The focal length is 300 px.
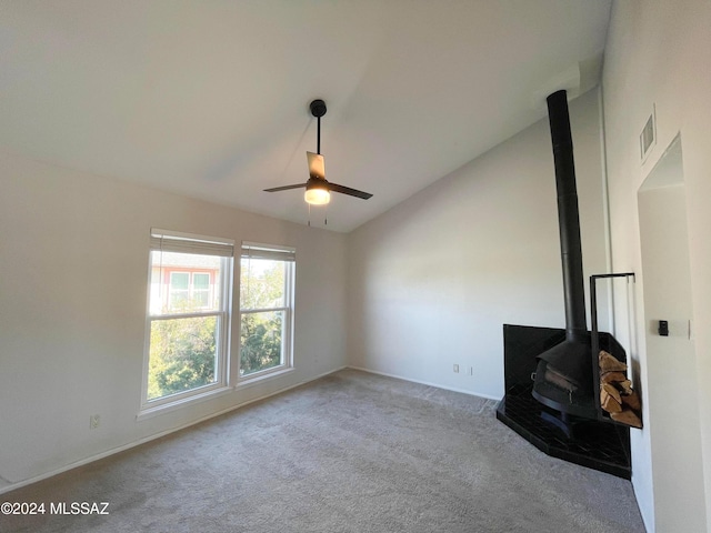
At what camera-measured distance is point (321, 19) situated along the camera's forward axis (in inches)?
76.6

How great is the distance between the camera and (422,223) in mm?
4531

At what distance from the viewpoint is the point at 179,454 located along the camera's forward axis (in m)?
2.57

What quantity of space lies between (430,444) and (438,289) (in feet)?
7.03

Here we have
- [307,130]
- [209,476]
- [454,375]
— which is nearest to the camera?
[209,476]

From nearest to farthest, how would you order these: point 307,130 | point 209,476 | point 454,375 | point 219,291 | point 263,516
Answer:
1. point 263,516
2. point 209,476
3. point 307,130
4. point 219,291
5. point 454,375

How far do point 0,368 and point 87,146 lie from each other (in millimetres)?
1710

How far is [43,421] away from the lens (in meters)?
2.25

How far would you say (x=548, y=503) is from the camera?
2012mm

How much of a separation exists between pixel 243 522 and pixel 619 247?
11.7ft

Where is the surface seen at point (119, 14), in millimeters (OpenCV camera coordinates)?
(-1275, -1359, 1598)

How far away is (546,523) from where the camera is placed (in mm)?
1846

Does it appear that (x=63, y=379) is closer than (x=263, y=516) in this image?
No

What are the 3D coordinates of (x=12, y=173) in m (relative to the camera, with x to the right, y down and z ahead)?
(-2.49, -0.68, 2.15)

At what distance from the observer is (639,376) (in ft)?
6.55

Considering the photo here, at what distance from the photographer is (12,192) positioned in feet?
7.05

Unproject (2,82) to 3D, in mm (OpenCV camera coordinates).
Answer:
(-2057, -1072, 1725)

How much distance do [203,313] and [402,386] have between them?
286 cm

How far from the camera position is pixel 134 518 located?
1873mm

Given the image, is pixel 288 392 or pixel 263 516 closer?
pixel 263 516

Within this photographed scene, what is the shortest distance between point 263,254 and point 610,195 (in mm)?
3958

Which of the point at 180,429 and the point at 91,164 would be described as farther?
the point at 180,429

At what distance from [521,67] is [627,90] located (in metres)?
0.93
